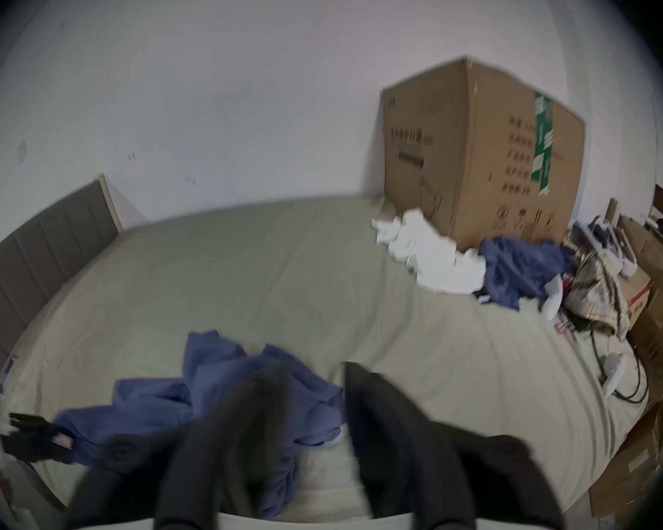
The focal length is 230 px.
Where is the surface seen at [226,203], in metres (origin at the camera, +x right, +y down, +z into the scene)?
(-0.511, -0.307, 1.012)

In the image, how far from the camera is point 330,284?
18.47 inches

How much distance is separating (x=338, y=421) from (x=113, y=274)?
0.849 metres

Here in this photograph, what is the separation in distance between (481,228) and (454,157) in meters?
0.185

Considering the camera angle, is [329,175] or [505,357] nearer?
[505,357]

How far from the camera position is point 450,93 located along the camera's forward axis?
0.378 metres

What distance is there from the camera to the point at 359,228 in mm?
695

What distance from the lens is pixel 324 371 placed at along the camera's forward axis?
0.302 meters

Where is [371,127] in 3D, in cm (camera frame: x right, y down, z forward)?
(18.6, -61.0, 88.6)

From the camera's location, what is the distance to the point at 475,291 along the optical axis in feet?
1.395

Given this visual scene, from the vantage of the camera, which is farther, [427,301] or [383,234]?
[383,234]

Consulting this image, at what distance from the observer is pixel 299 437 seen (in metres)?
0.201

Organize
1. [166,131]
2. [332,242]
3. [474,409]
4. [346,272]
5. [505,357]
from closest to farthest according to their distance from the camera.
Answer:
[474,409] < [505,357] < [346,272] < [332,242] < [166,131]

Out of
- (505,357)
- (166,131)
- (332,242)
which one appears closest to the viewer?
(505,357)

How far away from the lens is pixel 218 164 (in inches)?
35.49

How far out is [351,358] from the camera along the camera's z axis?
32.1cm

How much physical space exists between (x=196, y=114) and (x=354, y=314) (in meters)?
1.063

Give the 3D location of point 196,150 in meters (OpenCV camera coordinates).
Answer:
(-0.618, -0.542, 0.849)

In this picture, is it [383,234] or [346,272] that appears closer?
[346,272]

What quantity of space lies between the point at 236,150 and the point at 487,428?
3.884 ft

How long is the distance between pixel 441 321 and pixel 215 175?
3.495 ft

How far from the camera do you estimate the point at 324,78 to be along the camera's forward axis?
74.9 centimetres

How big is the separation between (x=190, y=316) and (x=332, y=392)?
324mm
